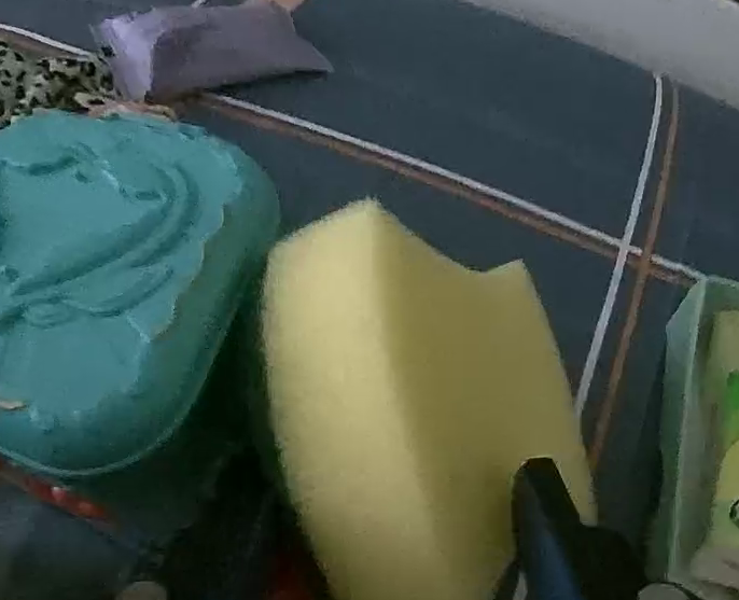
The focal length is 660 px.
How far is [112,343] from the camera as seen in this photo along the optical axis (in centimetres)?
10.8

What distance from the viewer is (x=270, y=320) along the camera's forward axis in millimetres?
116

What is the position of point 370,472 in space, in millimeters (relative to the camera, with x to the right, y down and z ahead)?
(0, 27, 100)

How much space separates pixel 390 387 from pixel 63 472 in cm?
5.8

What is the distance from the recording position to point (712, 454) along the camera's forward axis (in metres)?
0.170

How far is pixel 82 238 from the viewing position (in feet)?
0.387

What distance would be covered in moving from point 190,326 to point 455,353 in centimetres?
4.7

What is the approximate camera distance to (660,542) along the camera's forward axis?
0.155 m

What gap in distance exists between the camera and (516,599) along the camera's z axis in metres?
0.164

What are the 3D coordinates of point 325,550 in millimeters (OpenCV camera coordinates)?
(-7, 41, 103)

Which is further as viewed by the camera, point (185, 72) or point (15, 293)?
point (185, 72)

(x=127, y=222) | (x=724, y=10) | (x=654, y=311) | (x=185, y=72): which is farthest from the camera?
(x=724, y=10)

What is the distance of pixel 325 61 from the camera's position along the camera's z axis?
0.293m

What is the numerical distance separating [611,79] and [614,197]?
96mm

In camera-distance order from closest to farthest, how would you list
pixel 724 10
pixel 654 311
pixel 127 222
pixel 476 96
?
pixel 127 222
pixel 654 311
pixel 476 96
pixel 724 10

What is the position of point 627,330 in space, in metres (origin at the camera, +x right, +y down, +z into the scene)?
(0.090, 0.011, 0.220)

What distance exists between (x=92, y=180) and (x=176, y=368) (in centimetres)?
4.7

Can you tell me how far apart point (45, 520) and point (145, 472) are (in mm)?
77

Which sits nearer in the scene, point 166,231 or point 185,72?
point 166,231

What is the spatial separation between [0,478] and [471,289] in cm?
14.7

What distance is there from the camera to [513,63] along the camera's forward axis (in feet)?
1.025

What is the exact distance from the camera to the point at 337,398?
0.104 m

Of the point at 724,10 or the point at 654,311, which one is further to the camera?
the point at 724,10
